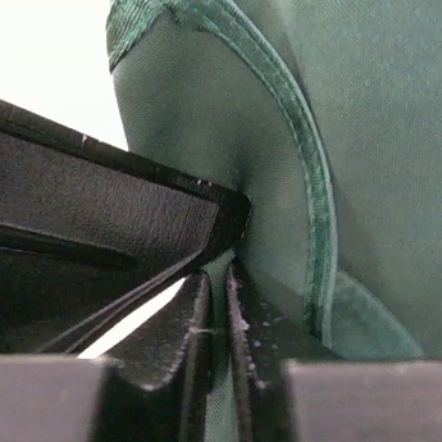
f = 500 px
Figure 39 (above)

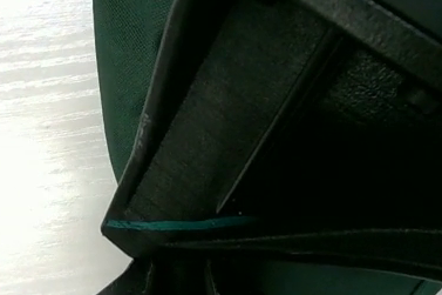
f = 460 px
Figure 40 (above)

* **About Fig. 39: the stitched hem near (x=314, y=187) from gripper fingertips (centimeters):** 4.7
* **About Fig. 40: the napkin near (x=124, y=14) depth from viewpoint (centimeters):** 13.1
